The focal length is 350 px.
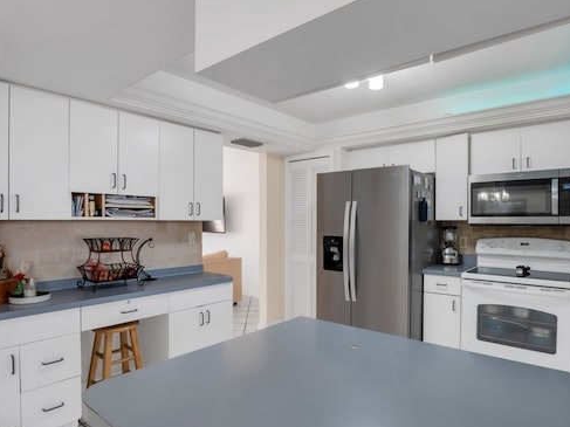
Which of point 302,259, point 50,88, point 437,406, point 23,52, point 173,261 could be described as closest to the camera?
point 437,406

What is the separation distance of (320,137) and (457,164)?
1517mm

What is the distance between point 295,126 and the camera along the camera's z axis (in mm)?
3808

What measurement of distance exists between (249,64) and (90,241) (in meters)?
2.20

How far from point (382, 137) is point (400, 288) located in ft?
5.14

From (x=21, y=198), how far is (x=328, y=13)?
228 cm

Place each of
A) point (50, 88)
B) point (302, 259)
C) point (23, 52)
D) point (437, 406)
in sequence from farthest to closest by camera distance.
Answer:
point (302, 259) → point (50, 88) → point (23, 52) → point (437, 406)

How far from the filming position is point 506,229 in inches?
128

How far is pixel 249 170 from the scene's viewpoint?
6482mm

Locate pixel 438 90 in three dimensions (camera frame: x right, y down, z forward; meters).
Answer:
(1.33, -1.06, 3.01)

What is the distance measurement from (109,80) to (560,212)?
3382 millimetres

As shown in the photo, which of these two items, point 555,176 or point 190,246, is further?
point 190,246

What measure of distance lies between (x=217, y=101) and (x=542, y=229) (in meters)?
3.13

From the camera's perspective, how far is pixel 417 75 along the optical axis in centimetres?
269

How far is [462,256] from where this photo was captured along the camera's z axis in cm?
345

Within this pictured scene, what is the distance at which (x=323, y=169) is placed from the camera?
408cm

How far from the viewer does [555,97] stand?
263 centimetres

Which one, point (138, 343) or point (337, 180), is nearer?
point (138, 343)

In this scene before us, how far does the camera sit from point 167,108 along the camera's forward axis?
277cm

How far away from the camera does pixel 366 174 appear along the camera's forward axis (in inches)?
126

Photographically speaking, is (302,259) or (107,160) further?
(302,259)

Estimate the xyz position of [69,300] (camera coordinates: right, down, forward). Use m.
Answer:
(-1.37, 0.56, 2.24)

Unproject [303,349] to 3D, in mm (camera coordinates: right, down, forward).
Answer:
(68, 488, 1228)
